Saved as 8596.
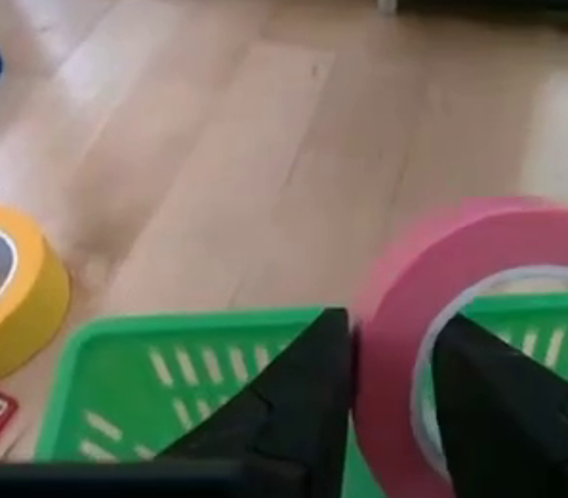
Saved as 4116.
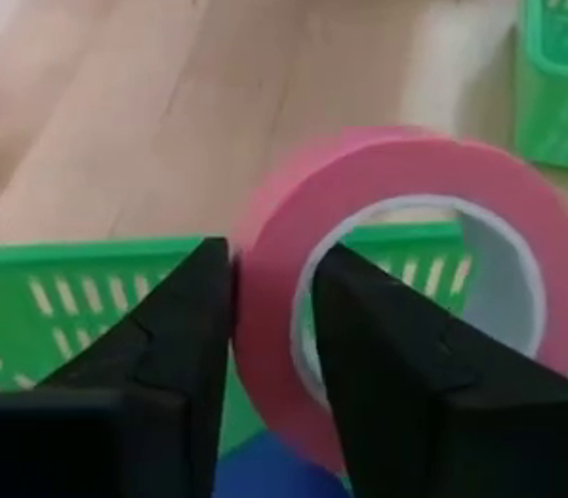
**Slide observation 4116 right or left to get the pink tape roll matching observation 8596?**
Right.

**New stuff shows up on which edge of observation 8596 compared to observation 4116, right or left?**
Left.

